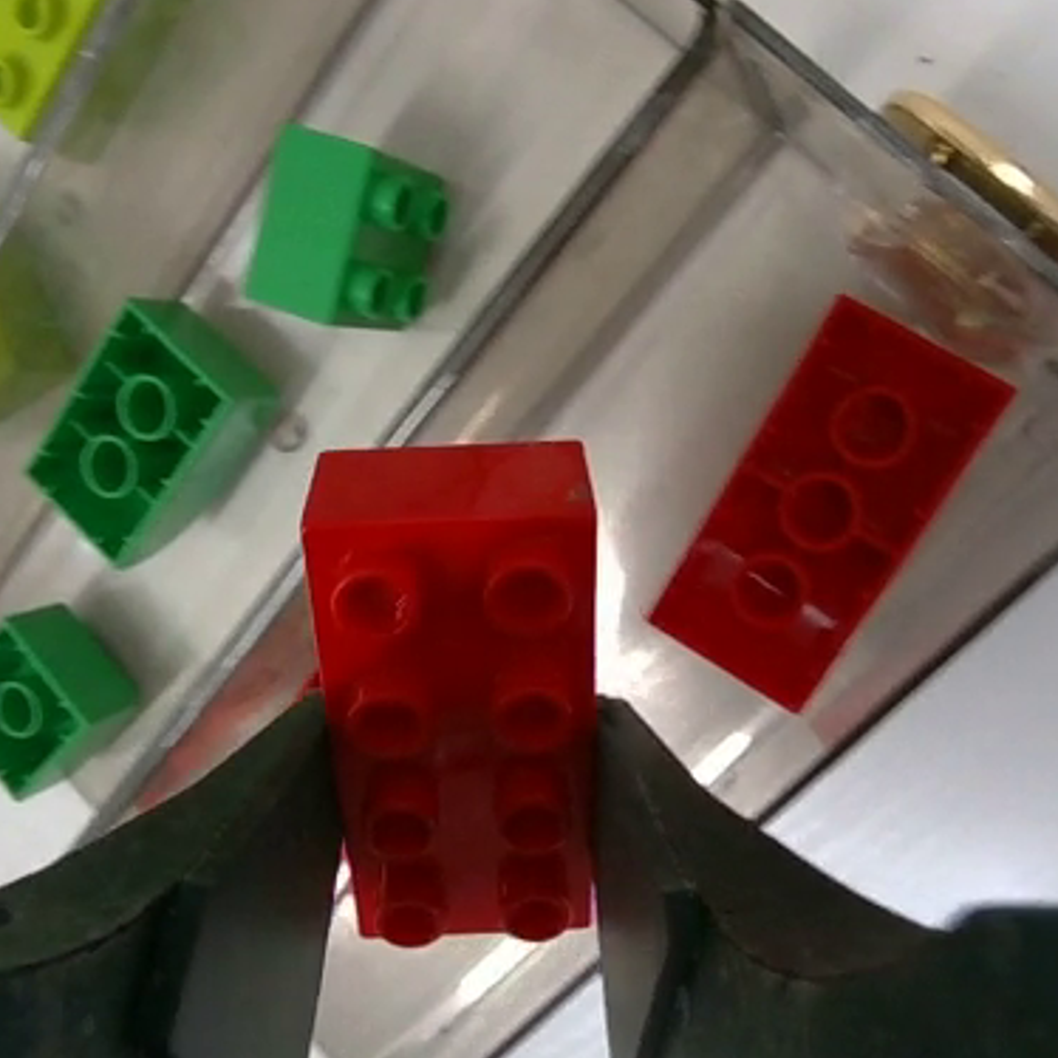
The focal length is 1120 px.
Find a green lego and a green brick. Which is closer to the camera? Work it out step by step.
Green lego: at (355, 219), depth ≈ 19.2 cm
Green brick: at (165, 417), depth ≈ 23.2 cm
Comparison: 19.2 < 23.2
Closer: green lego
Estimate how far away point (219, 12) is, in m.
0.197
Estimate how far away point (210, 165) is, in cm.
23.2
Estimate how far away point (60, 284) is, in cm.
21.6
